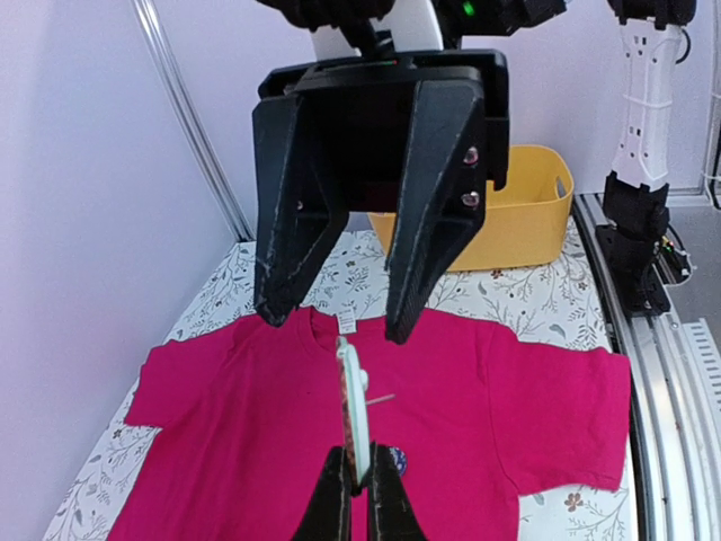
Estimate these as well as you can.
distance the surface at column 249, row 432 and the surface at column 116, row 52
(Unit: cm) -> 69.7cm
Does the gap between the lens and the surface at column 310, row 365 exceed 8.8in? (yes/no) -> yes
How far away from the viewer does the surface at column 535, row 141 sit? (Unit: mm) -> 613mm
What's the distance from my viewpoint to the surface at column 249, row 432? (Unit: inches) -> 17.1in
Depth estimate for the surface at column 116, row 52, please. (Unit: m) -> 0.550m
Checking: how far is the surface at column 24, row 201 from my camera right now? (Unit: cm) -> 40.9cm
